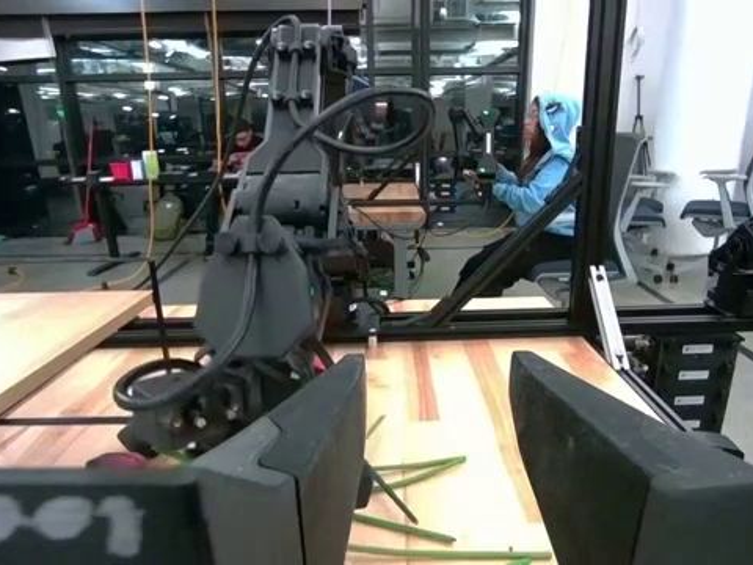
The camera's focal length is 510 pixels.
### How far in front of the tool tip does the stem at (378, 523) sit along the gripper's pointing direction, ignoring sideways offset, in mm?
Roughly 215mm ahead of the tips.

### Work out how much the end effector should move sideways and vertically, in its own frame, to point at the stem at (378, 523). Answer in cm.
You'd move 2.5cm left and 25.5cm down.

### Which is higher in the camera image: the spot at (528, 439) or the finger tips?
The finger tips are higher in the camera image.

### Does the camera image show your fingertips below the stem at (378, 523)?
No.

